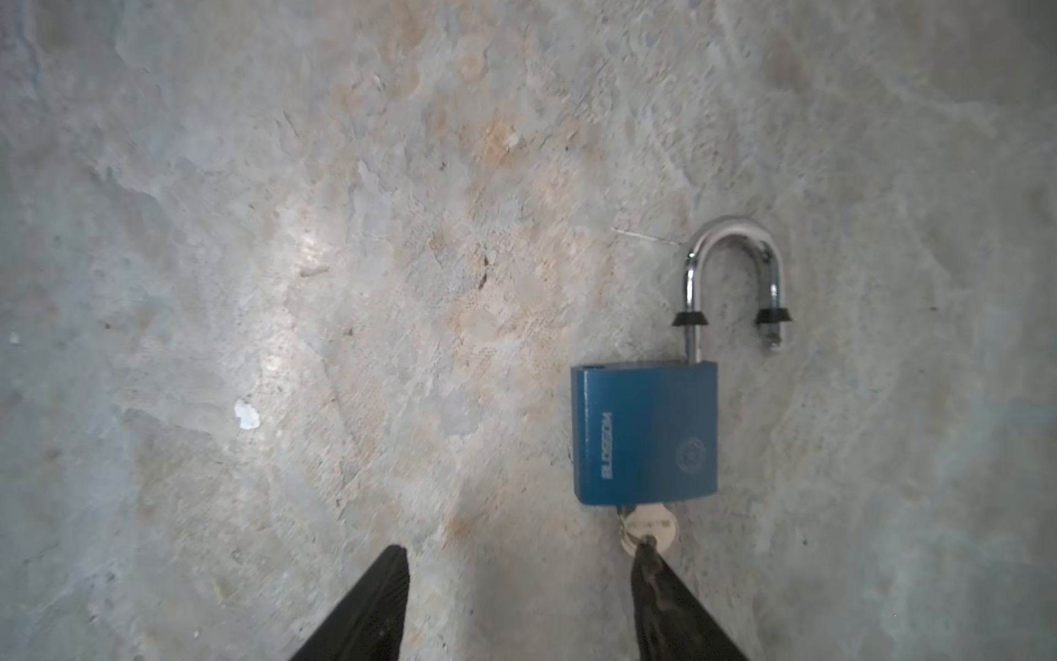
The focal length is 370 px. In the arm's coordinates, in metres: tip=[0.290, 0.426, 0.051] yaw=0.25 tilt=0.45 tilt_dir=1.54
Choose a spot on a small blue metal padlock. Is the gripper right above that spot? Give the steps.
Small blue metal padlock: at (643, 435)
Where the gripper would land: (493, 514)
Error right in the picture ~ 0.042 m
Error up in the picture ~ 0.027 m
Picture right, in the arm's axes = (cos(yaw), sin(yaw)) = (cos(0.25), sin(0.25)) = (0.969, 0.247)
Picture up, in the arm's axes = (-sin(yaw), cos(yaw)) = (-0.247, 0.969)
Move = error right * picture right + error up * picture up = 0.042 * (0.969, 0.247) + 0.027 * (-0.247, 0.969) = (0.034, 0.037) m
New position = tip + move = (0.290, 0.426) + (0.034, 0.037) = (0.324, 0.463) m
Length of the move = sqrt(0.034**2 + 0.037**2) = 0.050 m
Lined up (within 0.02 m)? 0.050 >= 0.02, so no
